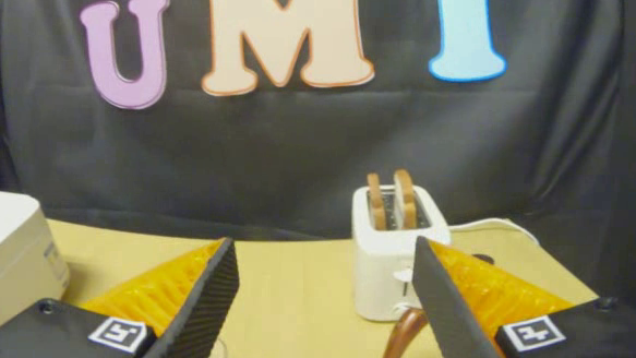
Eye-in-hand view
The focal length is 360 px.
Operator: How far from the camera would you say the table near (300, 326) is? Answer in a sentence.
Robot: The table near (300, 326) lies at roughly 52.4 centimetres from the camera.
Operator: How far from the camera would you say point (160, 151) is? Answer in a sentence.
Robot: Point (160, 151) lies at roughly 81.4 centimetres from the camera.
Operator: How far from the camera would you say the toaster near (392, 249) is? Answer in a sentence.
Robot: The toaster near (392, 249) lies at roughly 44.9 centimetres from the camera.
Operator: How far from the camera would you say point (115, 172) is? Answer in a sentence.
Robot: Point (115, 172) lies at roughly 83.9 centimetres from the camera.
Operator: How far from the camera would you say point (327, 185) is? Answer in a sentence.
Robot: Point (327, 185) lies at roughly 83.3 centimetres from the camera.
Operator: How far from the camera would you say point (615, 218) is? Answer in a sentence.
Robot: Point (615, 218) lies at roughly 69.0 centimetres from the camera.
